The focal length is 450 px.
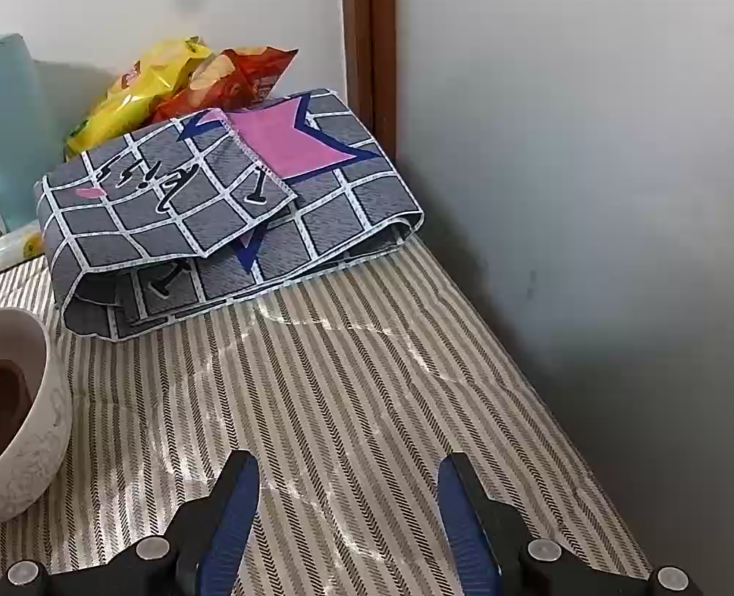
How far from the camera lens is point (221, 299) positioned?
0.910 feet

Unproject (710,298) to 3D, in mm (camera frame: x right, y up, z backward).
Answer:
(205, 7, -213)

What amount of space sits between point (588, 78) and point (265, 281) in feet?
0.85

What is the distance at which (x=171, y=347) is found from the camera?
0.25 metres

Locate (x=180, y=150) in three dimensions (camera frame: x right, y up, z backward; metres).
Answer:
(-0.140, 0.116, -0.312)

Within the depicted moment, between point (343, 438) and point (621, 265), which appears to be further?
point (621, 265)

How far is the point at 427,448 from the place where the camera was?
0.673 ft

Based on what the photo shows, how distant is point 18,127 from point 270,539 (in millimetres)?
409

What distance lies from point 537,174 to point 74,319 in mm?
354

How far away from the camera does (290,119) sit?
0.34 metres

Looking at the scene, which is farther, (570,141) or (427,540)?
(570,141)

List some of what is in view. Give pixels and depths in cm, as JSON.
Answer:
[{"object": "folded grey checked cloth", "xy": [223, 215], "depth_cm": 29.4}]

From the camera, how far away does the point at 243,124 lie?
1.068 ft

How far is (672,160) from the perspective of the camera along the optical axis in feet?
0.71

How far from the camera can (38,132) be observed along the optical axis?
1.074 ft

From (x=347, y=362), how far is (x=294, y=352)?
0.03 meters

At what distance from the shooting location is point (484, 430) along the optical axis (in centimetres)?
21.3

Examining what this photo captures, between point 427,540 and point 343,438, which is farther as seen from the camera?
point 343,438
